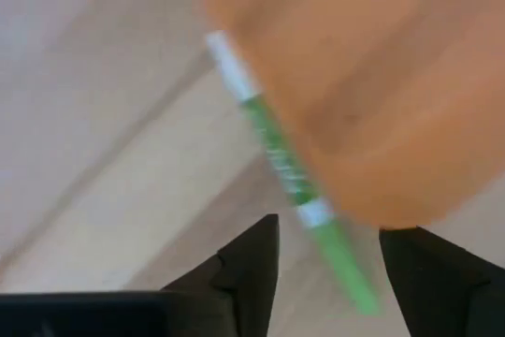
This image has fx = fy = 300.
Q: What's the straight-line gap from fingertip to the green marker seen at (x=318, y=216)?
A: 1.0 in.
